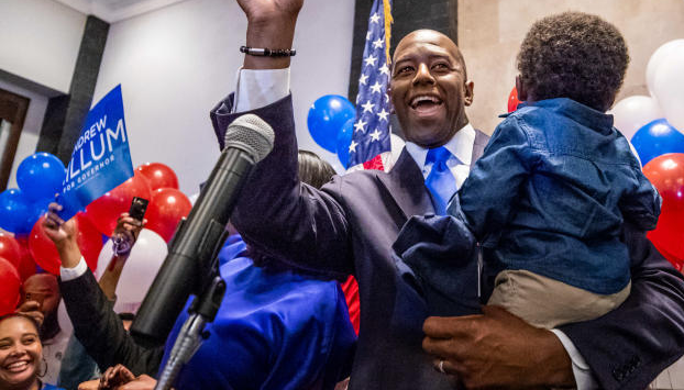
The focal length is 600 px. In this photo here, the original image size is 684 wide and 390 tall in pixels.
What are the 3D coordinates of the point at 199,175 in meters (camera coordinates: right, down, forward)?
(-1.26, -0.18, 5.42)

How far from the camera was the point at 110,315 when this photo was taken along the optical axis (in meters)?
2.33

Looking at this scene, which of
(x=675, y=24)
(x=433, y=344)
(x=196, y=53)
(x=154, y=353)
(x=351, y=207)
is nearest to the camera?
(x=433, y=344)

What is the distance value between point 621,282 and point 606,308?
55mm

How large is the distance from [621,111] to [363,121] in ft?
4.26

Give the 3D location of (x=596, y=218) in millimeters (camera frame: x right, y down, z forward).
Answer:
(440, 40, 1022)

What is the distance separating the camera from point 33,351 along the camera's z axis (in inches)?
97.3

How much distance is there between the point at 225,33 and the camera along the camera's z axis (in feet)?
18.8

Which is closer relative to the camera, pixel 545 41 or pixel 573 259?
pixel 573 259

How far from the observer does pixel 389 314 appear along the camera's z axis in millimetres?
1095

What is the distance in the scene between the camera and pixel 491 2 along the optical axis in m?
4.16

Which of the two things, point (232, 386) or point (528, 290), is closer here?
point (528, 290)

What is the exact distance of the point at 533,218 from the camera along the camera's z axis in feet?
3.48

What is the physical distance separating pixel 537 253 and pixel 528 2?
3.41 metres

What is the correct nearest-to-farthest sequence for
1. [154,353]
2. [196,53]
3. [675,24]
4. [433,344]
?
[433,344], [154,353], [675,24], [196,53]

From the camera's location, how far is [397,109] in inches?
57.6

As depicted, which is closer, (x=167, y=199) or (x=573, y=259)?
(x=573, y=259)

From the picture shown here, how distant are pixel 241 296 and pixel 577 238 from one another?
70 centimetres

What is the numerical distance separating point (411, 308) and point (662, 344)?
1.39 ft

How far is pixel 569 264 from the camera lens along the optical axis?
101cm

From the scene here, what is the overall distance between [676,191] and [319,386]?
1444 millimetres

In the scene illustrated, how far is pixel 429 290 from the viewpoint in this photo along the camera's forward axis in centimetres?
106

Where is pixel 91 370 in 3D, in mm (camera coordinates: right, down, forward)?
(-1133, 796, 2841)
